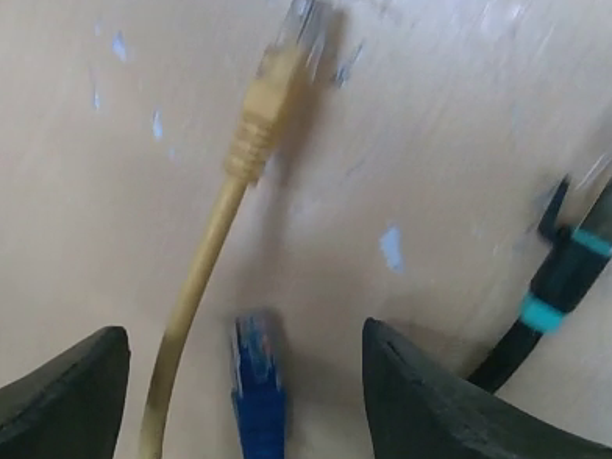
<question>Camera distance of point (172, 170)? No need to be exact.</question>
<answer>7 in</answer>
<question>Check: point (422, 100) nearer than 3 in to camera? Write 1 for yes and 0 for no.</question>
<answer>0</answer>
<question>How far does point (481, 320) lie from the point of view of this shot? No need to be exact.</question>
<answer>6 in</answer>
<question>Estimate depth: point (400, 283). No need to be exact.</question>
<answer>6 in</answer>
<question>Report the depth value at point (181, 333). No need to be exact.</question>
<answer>6 in</answer>
